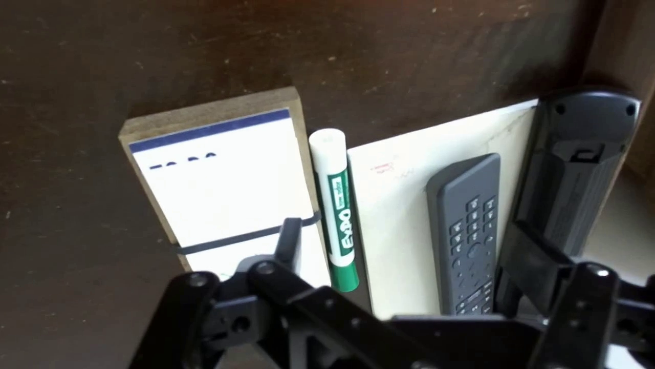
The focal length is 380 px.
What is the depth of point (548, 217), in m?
0.236
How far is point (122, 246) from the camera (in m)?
0.214
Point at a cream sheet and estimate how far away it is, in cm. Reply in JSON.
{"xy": [394, 220], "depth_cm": 24.4}
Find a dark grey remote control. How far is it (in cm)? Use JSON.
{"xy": [468, 241], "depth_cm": 23.2}
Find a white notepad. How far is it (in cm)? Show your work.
Pixel: (230, 195)
Opposite edges: (156, 213), (314, 184)
Apparent size = √((314 − 156)² + (213 − 184)²) = 161 px
Actual size ≈ 7.9 cm
Distance = focal length × actual size ÷ apparent size = 380 × 7.9 ÷ 161 = 18.6 cm
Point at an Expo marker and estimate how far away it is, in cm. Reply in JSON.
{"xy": [335, 205], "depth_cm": 20.7}
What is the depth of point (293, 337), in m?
0.096
